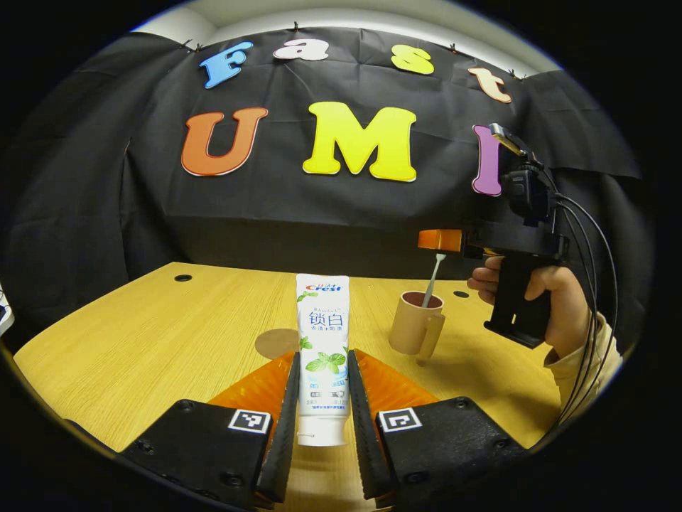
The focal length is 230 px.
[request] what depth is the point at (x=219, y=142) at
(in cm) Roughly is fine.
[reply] 53 centimetres
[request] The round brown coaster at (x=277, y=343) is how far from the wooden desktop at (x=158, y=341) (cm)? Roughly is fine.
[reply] 20 centimetres
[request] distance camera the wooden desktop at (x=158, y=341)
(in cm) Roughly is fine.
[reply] 24 centimetres
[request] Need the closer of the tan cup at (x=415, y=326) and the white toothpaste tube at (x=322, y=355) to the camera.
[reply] The white toothpaste tube
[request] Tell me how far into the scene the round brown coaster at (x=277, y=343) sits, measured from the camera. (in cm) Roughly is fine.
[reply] 31 centimetres
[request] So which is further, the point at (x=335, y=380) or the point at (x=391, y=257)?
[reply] The point at (x=391, y=257)
